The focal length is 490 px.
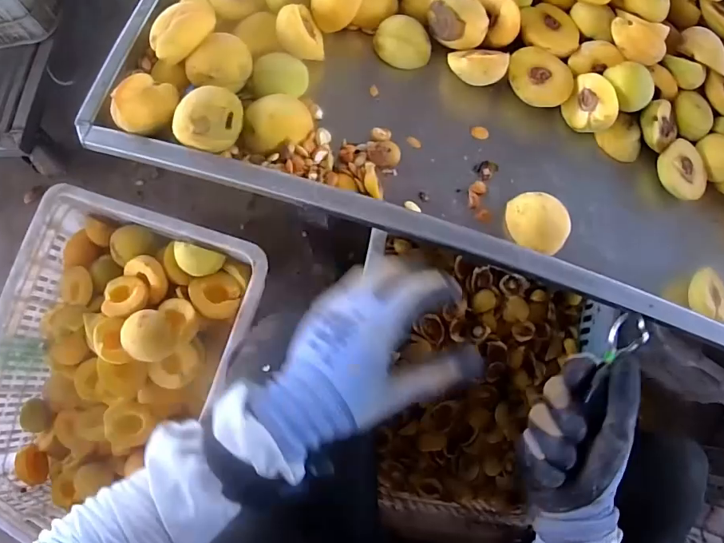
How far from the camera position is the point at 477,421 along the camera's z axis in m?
0.662

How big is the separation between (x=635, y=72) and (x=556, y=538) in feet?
1.563

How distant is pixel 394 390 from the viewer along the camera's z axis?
0.995 ft

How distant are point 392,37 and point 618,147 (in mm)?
284

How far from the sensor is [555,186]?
0.499 meters

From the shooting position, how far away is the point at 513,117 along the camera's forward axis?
520mm

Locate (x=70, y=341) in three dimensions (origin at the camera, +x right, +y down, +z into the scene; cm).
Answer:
(-40.5, 10.3, 59.6)

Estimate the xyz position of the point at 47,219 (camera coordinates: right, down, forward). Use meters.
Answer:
(-0.453, -0.076, 0.604)

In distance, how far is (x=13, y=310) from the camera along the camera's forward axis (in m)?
0.585

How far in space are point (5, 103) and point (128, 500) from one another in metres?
0.874

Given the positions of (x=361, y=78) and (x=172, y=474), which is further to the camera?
(x=361, y=78)

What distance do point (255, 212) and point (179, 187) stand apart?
6.00 inches

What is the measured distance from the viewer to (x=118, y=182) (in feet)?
2.876

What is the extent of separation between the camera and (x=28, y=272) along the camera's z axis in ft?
1.960

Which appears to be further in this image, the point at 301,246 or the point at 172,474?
the point at 301,246

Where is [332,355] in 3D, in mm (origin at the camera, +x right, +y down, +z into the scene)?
(-18, 53, 305)

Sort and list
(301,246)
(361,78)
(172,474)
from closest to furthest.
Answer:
(172,474) → (361,78) → (301,246)

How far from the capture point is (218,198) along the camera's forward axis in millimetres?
879

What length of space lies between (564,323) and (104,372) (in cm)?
66.0

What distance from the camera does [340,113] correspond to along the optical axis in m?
0.502

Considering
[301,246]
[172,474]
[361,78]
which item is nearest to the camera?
[172,474]

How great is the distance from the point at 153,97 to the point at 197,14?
0.106 m
